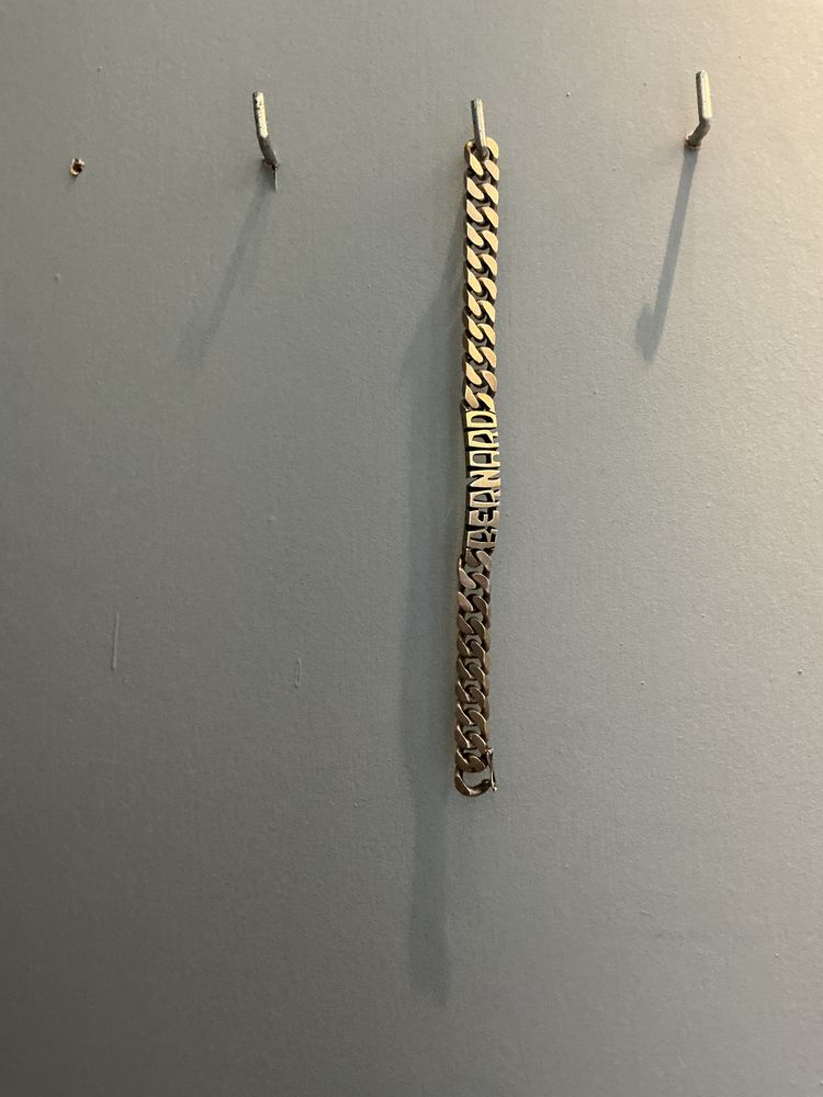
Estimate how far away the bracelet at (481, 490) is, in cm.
28.8
